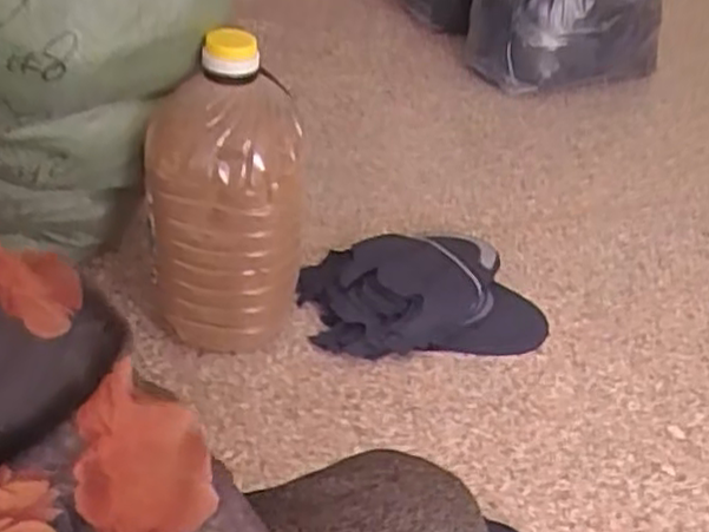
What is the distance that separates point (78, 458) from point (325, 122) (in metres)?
1.13

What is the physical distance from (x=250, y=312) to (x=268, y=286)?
42mm

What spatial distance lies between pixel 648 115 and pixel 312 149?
61.1 centimetres

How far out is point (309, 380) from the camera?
1.04 meters

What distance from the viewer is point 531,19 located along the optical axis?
4.387 ft

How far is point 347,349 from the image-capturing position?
1.05 meters

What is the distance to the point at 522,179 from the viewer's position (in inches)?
51.42

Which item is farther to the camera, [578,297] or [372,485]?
[578,297]

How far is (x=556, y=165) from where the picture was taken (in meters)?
1.32

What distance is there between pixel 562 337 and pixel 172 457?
0.86 m

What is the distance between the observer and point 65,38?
2.668 ft

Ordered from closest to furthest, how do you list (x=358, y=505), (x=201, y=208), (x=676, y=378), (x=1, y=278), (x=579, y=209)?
(x=1, y=278) < (x=358, y=505) < (x=201, y=208) < (x=676, y=378) < (x=579, y=209)

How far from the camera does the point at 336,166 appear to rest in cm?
126.9

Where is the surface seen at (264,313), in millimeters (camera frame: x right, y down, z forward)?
(-110, 60, 1015)

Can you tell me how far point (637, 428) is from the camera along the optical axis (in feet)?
3.19

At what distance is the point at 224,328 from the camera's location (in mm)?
1023

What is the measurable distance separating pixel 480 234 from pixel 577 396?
0.981ft

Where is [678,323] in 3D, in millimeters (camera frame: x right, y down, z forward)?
(458, 82, 1102)

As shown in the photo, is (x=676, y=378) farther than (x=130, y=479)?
Yes

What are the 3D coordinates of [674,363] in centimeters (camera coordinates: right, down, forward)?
(43.4, 13.3, 105.9)

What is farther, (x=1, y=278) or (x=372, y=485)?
(x=372, y=485)

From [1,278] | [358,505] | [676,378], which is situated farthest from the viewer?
[676,378]

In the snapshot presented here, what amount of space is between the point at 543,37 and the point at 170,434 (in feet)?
3.88
